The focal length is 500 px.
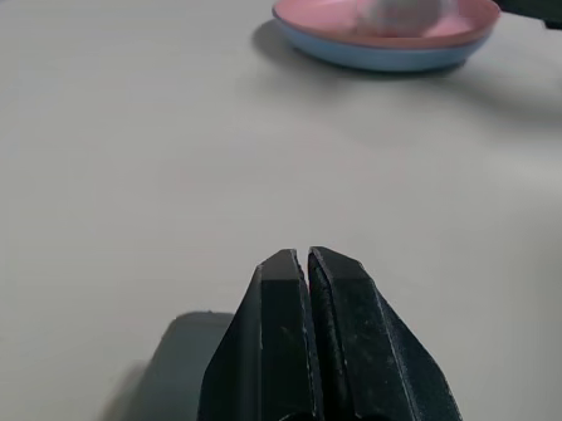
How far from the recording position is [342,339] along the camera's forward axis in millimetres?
67

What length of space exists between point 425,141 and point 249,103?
118mm

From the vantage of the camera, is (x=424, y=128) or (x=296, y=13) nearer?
(x=424, y=128)

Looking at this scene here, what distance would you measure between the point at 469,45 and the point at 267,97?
16.9 cm

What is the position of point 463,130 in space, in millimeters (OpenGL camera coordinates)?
(118, 52, -328)

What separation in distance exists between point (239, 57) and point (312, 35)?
0.201 ft

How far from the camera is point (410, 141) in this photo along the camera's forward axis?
1.023ft

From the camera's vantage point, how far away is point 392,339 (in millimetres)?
68

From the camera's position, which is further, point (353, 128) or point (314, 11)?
point (314, 11)

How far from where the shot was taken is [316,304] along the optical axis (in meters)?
0.078

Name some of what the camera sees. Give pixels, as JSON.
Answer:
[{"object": "blue plates", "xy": [382, 54]}]

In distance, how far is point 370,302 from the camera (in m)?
0.074

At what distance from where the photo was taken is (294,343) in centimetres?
6.6

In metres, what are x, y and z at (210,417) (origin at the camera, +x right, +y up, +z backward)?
(-0.009, -0.025, -0.059)

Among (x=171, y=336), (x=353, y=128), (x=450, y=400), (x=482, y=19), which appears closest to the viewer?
(x=450, y=400)

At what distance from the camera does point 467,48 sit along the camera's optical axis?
392mm

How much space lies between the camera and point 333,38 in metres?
0.383
